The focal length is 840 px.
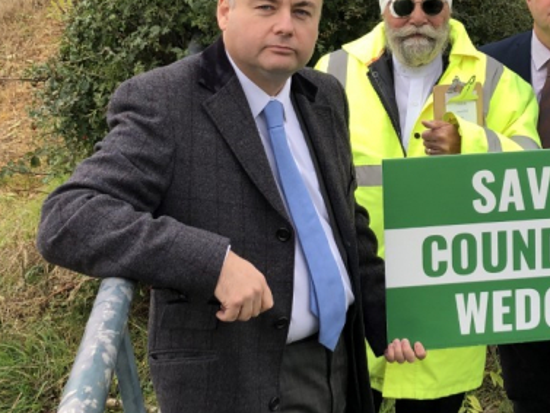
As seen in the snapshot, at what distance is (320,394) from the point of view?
2147 millimetres

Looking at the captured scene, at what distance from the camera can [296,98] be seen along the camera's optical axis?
83.6 inches

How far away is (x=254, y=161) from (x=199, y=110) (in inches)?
6.6

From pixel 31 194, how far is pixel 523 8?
12.1ft

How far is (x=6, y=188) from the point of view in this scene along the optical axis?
6.55 m

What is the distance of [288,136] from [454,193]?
1.83ft

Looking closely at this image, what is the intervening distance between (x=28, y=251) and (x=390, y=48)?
2.65 m

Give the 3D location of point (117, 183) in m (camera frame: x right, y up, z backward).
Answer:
(-0.31, 0.05, -1.75)

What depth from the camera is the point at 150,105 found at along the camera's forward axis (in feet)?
6.13

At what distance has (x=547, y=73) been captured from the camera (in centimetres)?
280

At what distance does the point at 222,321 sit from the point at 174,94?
52cm

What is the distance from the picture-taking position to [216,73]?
1.95 meters

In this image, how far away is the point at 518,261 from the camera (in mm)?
2419

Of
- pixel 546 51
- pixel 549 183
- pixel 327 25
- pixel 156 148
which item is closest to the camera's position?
pixel 156 148

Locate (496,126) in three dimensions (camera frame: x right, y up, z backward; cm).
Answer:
(72, 26, -267)

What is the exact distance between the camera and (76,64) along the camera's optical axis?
441cm

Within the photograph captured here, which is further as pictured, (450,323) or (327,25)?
(327,25)

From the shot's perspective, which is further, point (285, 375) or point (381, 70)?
point (381, 70)

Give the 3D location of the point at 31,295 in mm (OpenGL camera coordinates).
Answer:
(-1201, -435, -4481)

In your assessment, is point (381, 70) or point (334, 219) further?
point (381, 70)

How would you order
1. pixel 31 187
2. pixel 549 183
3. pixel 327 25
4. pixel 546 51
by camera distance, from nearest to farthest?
1. pixel 549 183
2. pixel 546 51
3. pixel 327 25
4. pixel 31 187

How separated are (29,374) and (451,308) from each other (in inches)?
89.6

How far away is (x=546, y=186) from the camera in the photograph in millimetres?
2338
